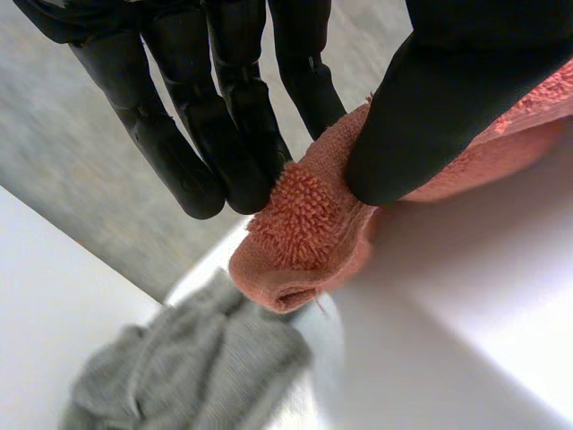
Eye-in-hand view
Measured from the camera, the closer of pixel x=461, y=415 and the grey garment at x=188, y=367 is pixel x=461, y=415.
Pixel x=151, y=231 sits 59.7 centimetres from the camera.
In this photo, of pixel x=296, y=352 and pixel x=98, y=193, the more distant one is pixel x=98, y=193.
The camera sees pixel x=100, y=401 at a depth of 28.7 centimetres.
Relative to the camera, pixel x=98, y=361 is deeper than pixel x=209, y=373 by 6.7 centimetres.
